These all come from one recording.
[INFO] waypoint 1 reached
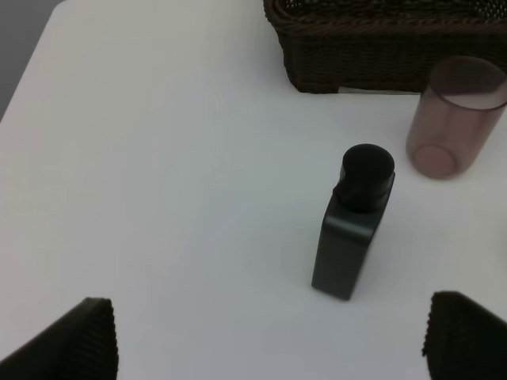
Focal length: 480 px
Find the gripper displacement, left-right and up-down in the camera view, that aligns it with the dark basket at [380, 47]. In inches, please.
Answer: right 4.5in; up 0.9in
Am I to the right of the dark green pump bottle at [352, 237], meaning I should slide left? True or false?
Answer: false
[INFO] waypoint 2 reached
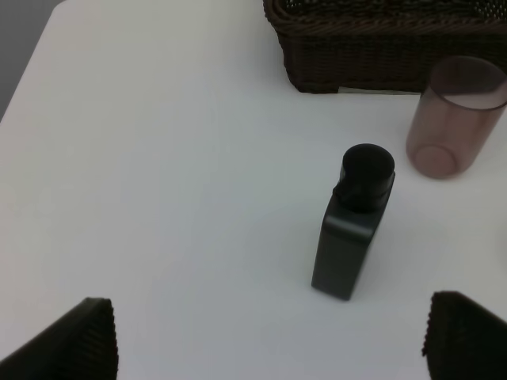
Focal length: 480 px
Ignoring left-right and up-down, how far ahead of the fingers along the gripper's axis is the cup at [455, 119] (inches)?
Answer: 10.5in
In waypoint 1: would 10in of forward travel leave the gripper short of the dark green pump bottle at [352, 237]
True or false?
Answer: false
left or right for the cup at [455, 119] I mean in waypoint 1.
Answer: right
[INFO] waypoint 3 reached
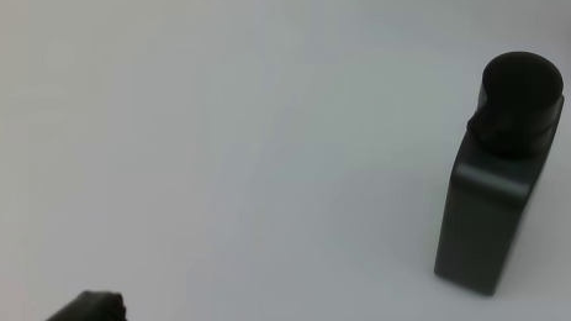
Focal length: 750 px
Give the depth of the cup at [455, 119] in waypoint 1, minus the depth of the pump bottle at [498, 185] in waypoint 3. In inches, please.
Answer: 2.7in
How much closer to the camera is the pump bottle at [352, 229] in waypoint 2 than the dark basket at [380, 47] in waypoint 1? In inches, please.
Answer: 6.0in
